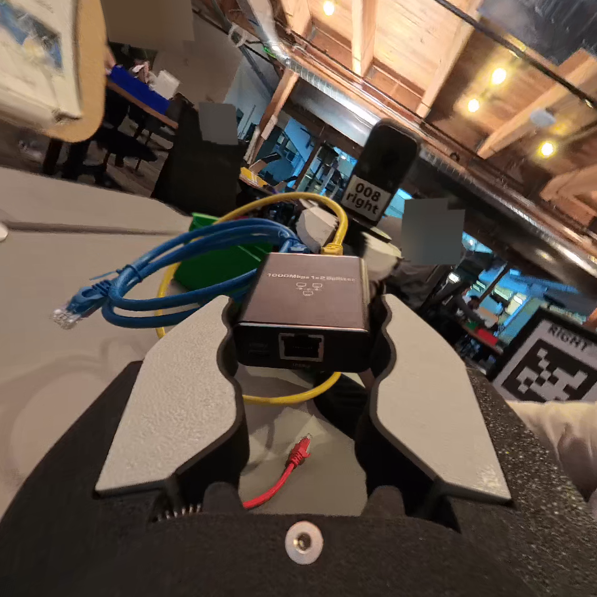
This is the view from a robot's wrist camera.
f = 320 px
The switch at (307, 297) lies at roughly 12.5 cm from the camera.
The real-world distance between the switch at (307, 297) and the spot at pixel (580, 113) is approximately 511.7 cm.
The image puts the spot at pixel (580, 113) at a depth of 361.2 cm.
The spot at pixel (585, 175) lies at roughly 430.8 cm from the camera.
